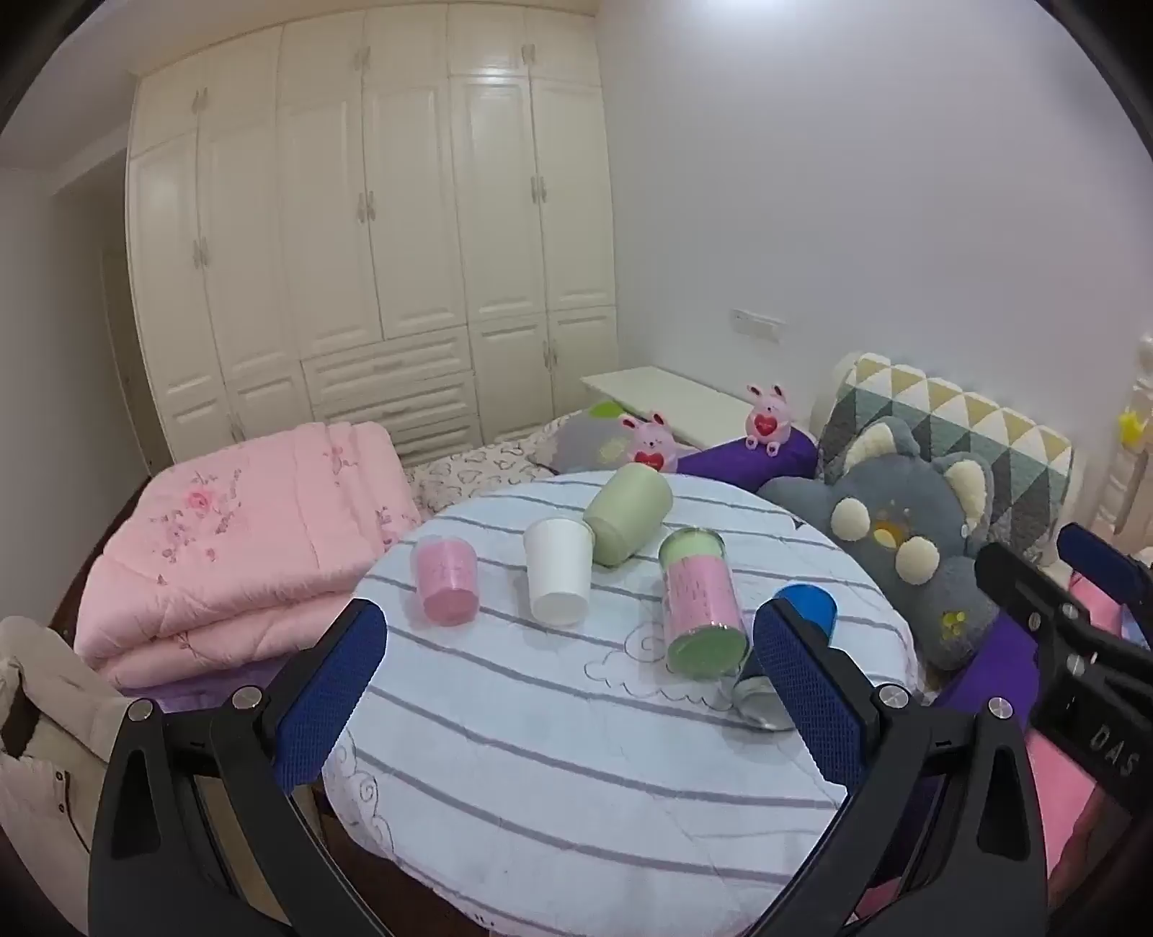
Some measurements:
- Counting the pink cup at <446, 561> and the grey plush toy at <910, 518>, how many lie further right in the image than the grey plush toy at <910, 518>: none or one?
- None
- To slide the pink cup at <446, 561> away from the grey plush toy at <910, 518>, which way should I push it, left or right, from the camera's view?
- Left
